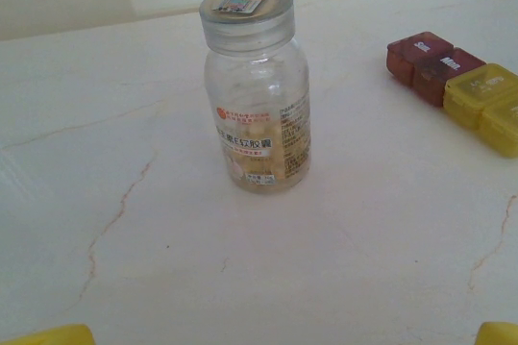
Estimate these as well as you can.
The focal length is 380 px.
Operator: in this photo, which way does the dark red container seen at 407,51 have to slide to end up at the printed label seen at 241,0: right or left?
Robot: left
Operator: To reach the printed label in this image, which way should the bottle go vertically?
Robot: up
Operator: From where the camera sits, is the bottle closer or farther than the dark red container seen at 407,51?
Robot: closer
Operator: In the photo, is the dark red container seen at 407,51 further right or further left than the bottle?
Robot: right
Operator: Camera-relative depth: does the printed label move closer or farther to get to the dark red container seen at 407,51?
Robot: farther
